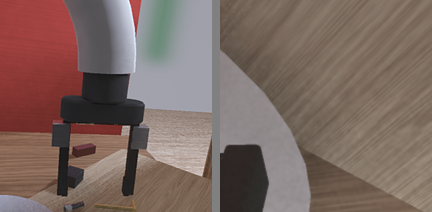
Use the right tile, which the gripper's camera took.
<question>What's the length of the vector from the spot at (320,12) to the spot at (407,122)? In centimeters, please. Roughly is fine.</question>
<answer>6 cm</answer>
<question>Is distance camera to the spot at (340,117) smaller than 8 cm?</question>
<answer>No</answer>
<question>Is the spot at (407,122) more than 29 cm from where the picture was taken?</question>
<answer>No</answer>
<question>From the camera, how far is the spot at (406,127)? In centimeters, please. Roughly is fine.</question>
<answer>20 cm</answer>
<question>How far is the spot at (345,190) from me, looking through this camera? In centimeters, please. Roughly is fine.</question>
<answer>23 cm</answer>
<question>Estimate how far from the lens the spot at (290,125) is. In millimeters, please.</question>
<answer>200 mm</answer>
